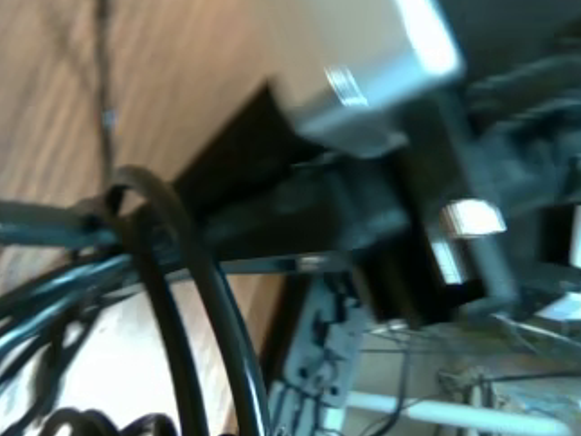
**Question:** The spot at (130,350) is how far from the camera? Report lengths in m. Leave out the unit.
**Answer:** 0.308

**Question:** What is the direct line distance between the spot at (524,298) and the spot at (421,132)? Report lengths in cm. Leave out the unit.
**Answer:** 23.7

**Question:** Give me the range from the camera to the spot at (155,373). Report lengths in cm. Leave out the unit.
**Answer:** 31.9

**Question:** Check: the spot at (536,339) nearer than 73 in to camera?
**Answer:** yes

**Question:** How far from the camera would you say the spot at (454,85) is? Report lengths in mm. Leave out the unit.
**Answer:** 85

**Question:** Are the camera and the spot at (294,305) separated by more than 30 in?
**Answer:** no

